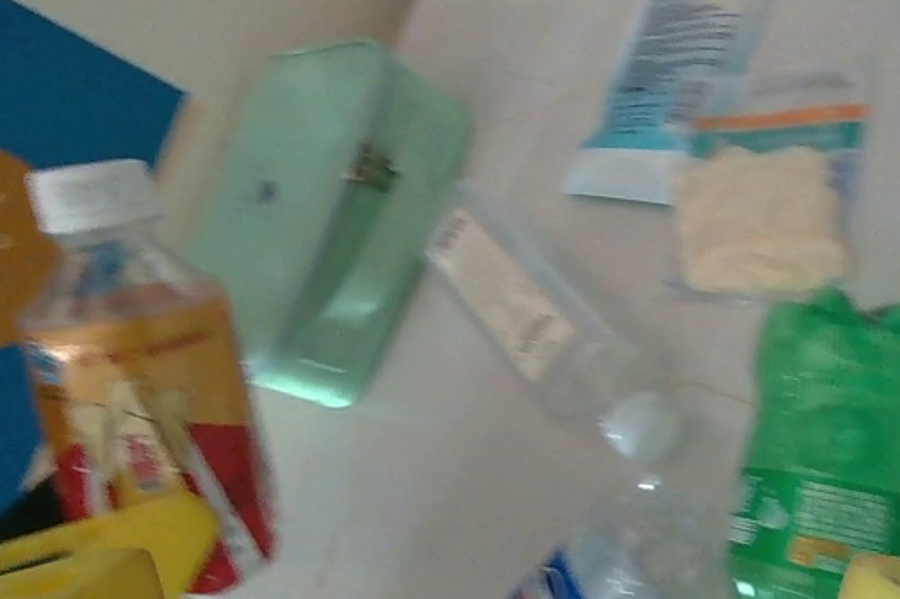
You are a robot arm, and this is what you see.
Question: If the white cap at pixel 111,193 is dragged toward the green bottle at pixel 833,476, which side of the white cap at pixel 111,193 leads, left or right?
A. left
B. right
Answer: B. right

Question: If you swept your eyes down from the top edge of the picture, which of the white cap at pixel 111,193 or the green bottle at pixel 833,476 would you come to first?
A. the green bottle
B. the white cap
Answer: B. the white cap

Question: If the photo is rotated 90 degrees clockwise, which ends up farther right: the white cap at pixel 111,193 or the green bottle at pixel 833,476?
A. the green bottle
B. the white cap
Answer: B. the white cap

Question: In a right-to-left scan of the image, is the white cap at pixel 111,193 met after or before the midpoint?
A. before
B. after
Answer: B. after

